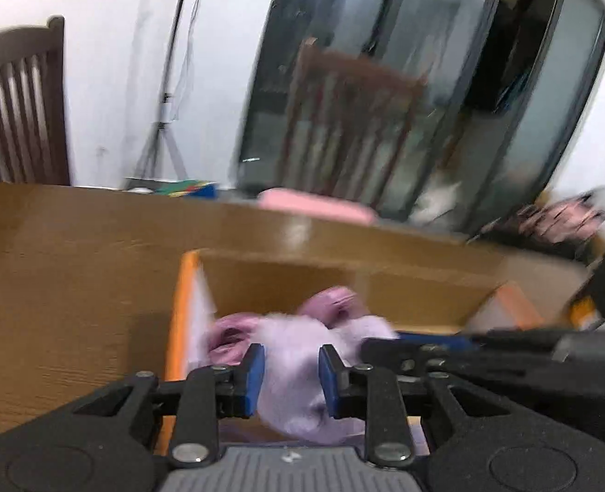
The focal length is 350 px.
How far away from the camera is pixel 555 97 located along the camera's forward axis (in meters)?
1.797

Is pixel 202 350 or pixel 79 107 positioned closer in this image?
pixel 202 350

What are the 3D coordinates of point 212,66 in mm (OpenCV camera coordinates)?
(-412, -850, 1430)

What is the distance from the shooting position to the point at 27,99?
1.652ft

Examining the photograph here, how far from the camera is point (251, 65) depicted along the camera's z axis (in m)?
1.469

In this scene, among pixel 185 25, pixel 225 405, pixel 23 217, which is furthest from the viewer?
pixel 185 25

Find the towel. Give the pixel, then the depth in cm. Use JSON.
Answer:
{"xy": [295, 366], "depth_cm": 15.1}

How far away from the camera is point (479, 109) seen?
2.468 m

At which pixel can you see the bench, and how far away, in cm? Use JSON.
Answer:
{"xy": [63, 259], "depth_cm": 29.1}

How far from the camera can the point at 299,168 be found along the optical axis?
1.186 m

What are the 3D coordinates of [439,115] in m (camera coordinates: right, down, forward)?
(0.828, -0.802, 1.883)

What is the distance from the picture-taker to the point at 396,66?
1.705 metres

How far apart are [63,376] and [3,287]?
127mm

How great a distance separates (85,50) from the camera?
2.690 feet

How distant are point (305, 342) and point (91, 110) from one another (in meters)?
1.279

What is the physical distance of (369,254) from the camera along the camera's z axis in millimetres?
447

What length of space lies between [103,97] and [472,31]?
6.394ft

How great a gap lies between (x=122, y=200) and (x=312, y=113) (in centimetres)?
82.3

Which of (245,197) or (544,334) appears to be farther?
(245,197)
